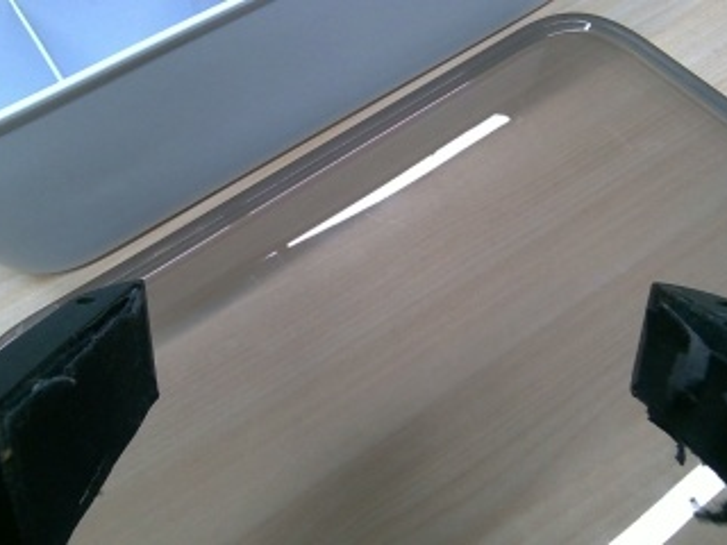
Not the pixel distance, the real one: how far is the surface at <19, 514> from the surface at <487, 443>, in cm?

about 12.9 centimetres

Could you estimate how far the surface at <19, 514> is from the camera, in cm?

about 5.9 centimetres

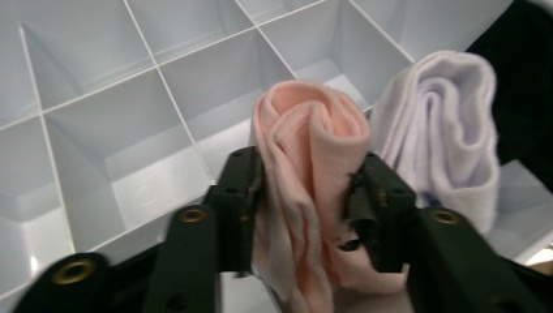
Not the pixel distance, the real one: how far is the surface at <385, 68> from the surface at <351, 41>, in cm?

about 3.3 centimetres

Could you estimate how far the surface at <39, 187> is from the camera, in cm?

about 17.8 centimetres

